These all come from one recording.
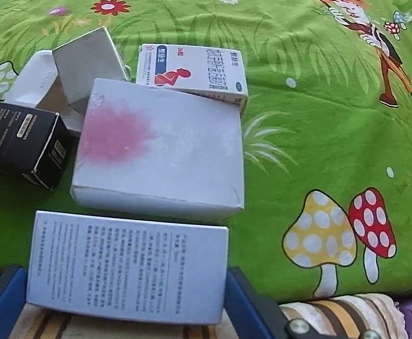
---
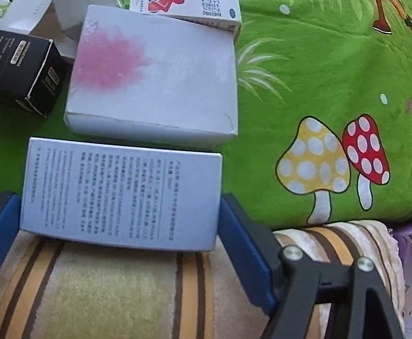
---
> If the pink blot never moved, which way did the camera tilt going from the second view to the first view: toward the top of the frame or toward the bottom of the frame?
toward the top of the frame
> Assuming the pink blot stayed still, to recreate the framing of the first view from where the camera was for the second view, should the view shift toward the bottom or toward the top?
toward the top
